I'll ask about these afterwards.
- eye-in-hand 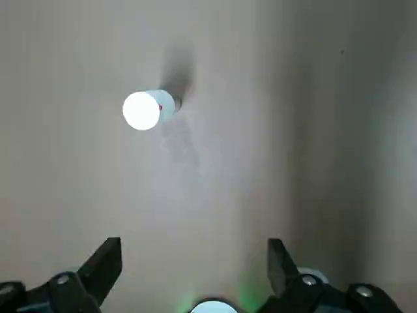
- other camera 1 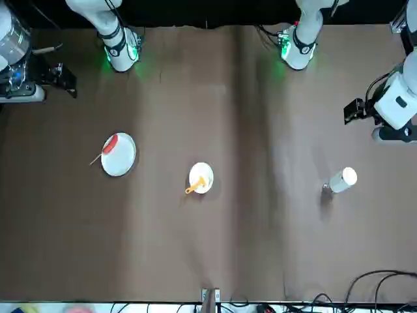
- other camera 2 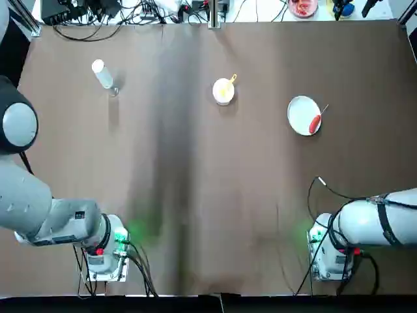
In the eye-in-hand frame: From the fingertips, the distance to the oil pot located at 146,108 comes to 293 millimetres.
